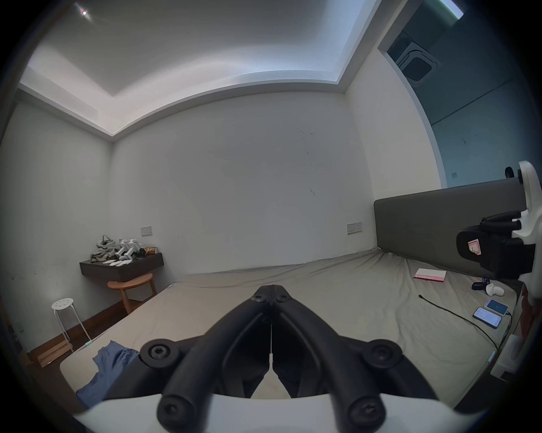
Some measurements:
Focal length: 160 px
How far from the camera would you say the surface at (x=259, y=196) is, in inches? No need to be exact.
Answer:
approx. 57 inches
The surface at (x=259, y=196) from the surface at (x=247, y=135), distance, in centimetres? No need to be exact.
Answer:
approx. 64 centimetres
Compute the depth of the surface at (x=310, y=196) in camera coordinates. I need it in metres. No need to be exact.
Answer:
approx. 1.45 metres
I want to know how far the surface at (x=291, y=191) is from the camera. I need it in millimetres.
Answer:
approx. 1449 millimetres
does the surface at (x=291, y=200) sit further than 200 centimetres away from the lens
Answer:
no
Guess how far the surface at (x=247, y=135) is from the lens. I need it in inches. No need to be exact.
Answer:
approx. 57 inches
